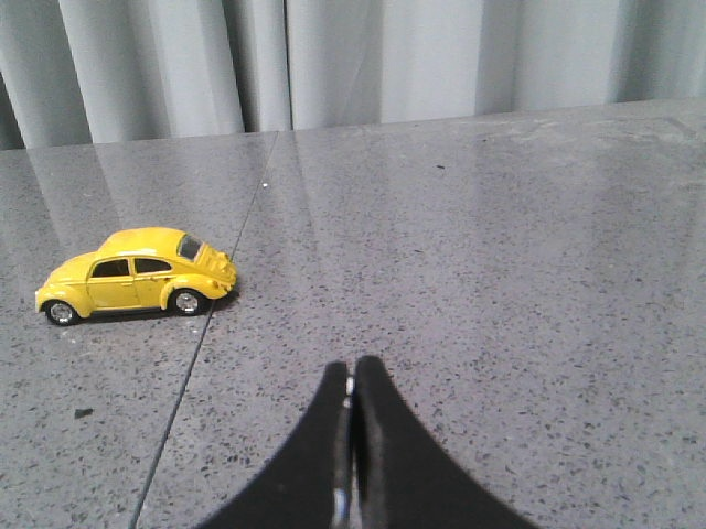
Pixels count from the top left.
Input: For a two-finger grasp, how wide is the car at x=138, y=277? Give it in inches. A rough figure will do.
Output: 2
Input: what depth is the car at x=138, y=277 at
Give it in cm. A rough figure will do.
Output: 29
